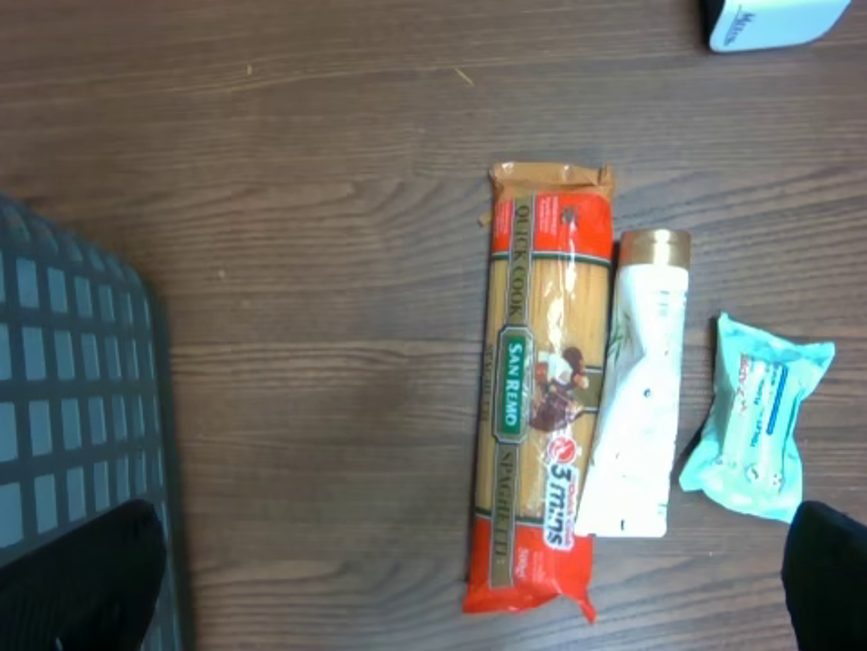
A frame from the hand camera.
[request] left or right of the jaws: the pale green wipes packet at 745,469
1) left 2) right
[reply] 2) right
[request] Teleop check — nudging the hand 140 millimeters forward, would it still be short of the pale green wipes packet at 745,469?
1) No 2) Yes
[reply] 2) Yes
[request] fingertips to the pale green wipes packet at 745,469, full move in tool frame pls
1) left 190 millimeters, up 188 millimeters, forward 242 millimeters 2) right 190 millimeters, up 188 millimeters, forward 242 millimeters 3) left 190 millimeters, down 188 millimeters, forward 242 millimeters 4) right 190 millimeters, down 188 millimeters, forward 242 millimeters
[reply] 4) right 190 millimeters, down 188 millimeters, forward 242 millimeters
